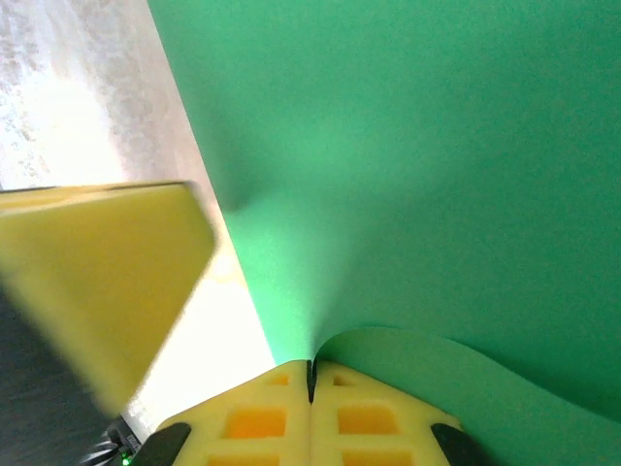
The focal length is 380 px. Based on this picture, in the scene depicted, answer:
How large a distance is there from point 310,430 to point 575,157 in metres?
0.054

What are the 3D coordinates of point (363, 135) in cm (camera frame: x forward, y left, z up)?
(6.1, -0.8, 1.6)

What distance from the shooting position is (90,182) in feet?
0.603

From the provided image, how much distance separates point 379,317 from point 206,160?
59 millimetres

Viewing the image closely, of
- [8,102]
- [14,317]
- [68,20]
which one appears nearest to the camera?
[14,317]

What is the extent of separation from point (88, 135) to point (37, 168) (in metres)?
0.148

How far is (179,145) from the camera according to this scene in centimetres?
10.6

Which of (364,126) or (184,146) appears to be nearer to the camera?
(364,126)

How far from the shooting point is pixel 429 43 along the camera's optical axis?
4.9 cm

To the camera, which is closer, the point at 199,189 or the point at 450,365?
the point at 450,365

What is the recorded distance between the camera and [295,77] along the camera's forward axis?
0.219 feet

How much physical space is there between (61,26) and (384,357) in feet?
0.523

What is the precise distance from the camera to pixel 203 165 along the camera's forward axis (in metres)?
0.101

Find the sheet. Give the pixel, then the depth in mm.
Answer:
(407, 165), 57 mm

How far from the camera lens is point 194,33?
3.27 inches

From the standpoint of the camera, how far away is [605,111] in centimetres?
3.9

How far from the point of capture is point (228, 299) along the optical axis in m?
0.119

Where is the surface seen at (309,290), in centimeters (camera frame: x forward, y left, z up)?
(8.6, 0.0, -1.2)
